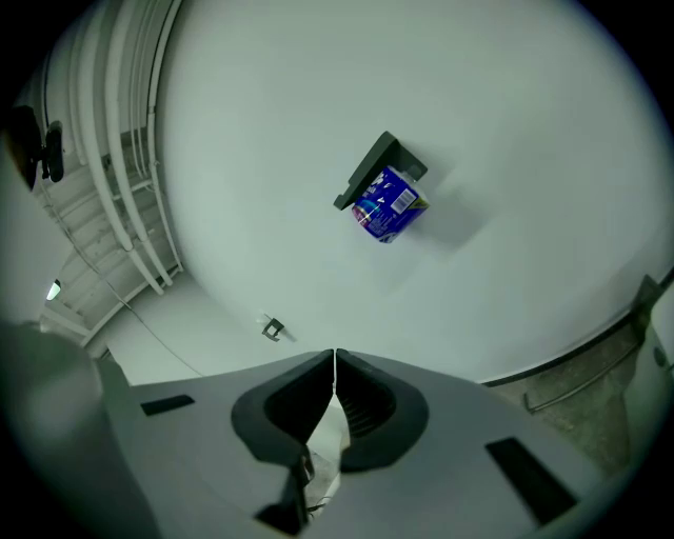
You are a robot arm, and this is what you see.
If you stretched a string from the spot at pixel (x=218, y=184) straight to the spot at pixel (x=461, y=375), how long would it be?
About 1418 mm apart.
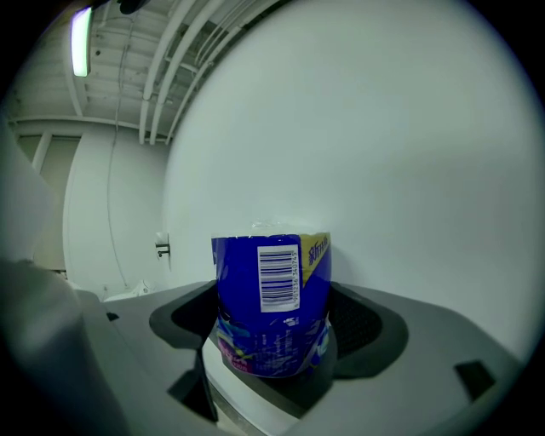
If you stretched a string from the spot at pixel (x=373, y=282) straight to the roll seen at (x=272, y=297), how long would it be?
About 108 mm apart.
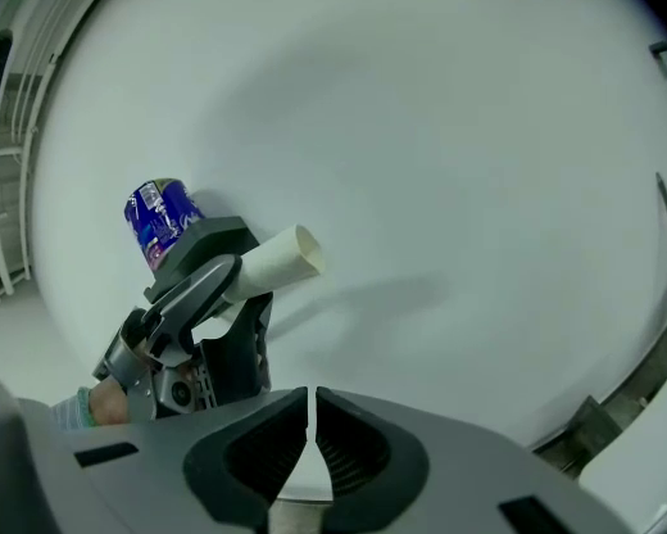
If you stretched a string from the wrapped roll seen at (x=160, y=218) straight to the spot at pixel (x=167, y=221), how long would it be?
About 9 mm apart.
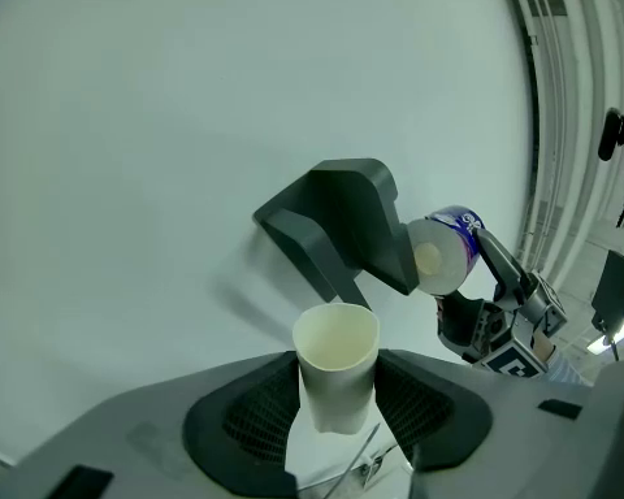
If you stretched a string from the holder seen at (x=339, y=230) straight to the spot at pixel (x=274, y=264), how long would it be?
About 89 mm apart.
